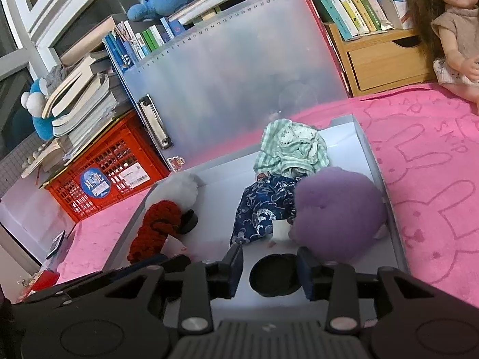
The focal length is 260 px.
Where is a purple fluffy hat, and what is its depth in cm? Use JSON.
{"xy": [340, 207], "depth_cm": 16.7}
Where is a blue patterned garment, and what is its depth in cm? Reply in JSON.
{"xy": [268, 199], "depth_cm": 21.8}
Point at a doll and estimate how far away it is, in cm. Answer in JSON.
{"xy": [450, 24], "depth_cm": 22.3}
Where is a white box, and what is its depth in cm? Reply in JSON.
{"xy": [222, 178], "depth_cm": 33.3}
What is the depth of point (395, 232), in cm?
14.2
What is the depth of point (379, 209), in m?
0.166
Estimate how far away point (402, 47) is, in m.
0.320
